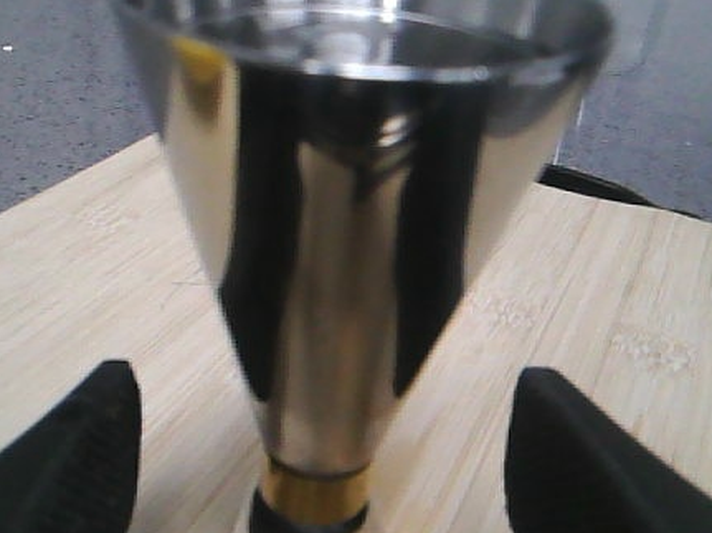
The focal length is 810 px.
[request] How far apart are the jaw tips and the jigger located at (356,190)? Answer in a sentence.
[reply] The distance from the fingertips to the jigger located at (356,190) is 2 in.
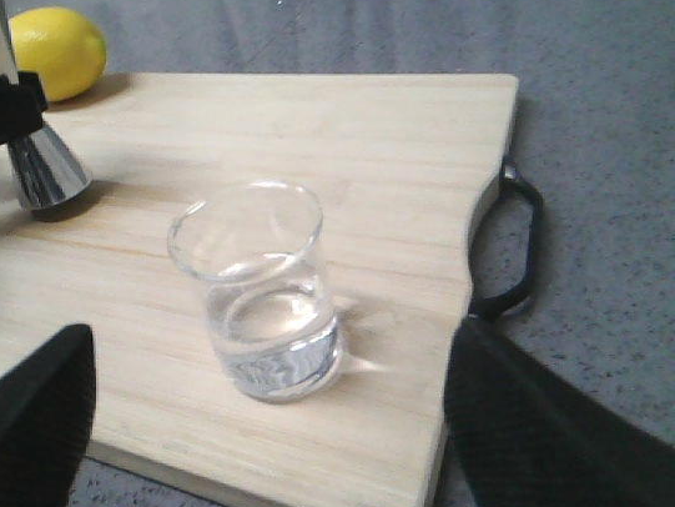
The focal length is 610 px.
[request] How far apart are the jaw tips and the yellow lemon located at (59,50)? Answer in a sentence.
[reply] The distance from the fingertips to the yellow lemon located at (59,50) is 14 in.
